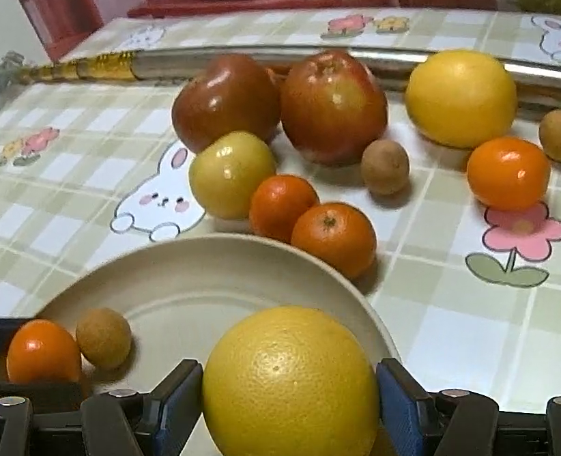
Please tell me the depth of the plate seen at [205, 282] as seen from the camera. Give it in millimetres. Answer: 234 mm
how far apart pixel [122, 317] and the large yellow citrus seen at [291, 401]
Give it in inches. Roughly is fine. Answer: 5 in
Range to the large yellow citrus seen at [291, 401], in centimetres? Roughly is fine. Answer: 11 cm
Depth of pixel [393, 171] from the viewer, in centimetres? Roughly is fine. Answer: 25 cm
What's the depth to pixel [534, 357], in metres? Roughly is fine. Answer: 0.17 m
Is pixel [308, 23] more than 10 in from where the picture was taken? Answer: Yes
